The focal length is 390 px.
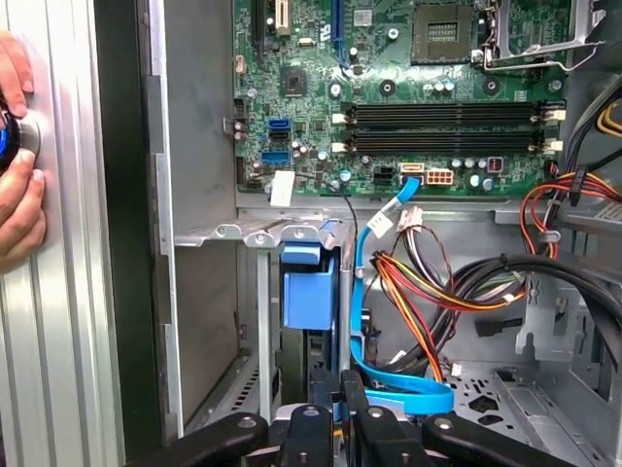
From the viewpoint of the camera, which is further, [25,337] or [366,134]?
[25,337]

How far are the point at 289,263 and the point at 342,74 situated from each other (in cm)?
18.8

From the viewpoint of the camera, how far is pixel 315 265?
6.94 inches

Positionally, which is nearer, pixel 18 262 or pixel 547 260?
pixel 547 260

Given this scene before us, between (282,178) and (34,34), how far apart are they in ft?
0.933

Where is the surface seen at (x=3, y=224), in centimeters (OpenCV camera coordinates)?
(-27.4, -1.3, 33.8)

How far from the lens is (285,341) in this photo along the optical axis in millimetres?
183

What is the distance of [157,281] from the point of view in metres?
0.172

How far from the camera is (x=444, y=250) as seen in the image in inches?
12.29

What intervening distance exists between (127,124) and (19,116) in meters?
0.253

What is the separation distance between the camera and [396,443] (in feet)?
0.310

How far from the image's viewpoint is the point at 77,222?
36.4 cm

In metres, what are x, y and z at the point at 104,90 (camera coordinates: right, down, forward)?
(-0.086, -0.061, 0.158)

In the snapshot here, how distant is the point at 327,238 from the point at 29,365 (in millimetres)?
388

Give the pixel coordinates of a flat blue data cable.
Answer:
(430, 402)

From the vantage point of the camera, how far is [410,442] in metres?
0.095

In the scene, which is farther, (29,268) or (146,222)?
(29,268)

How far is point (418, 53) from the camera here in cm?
28.3
